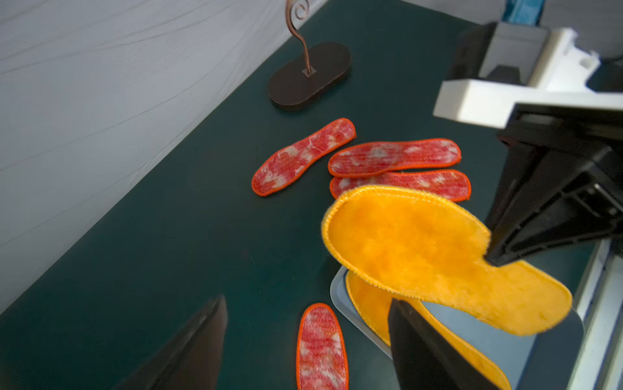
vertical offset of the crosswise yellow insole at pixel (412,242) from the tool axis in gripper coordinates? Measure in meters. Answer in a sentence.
In the gripper frame, the vertical correction needed to align with the crosswise yellow insole at pixel (412,242) is 0.032 meters down.

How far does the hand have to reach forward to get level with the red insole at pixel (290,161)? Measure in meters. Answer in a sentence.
Along the tool axis, the red insole at pixel (290,161) sits beyond the tool tip by 0.354 meters.

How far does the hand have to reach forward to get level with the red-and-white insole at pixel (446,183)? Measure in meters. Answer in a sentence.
Along the tool axis, the red-and-white insole at pixel (446,183) sits beyond the tool tip by 0.283 meters.

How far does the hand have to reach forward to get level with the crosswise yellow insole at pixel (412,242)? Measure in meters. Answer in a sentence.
Along the tool axis, the crosswise yellow insole at pixel (412,242) sits beyond the tool tip by 0.081 meters.

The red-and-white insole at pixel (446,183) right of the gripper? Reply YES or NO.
YES

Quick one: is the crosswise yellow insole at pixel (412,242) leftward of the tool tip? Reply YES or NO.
NO

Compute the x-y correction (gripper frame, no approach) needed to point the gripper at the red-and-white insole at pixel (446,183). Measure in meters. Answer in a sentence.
Aligning the claw with the red-and-white insole at pixel (446,183) in the gripper's frame takes 0.243 meters to the right and 0.077 meters down.

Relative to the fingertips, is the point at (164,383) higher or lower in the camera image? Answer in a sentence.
In the camera image, the point at (164,383) appears lower than the fingertips.

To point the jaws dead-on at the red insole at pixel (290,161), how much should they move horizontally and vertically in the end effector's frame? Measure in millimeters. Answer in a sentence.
The sideways and vertical offset from the gripper's axis to the red insole at pixel (290,161) is 35 millimeters to the left and 65 millimeters down.

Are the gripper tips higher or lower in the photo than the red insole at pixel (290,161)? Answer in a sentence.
The gripper tips are lower in the photo.

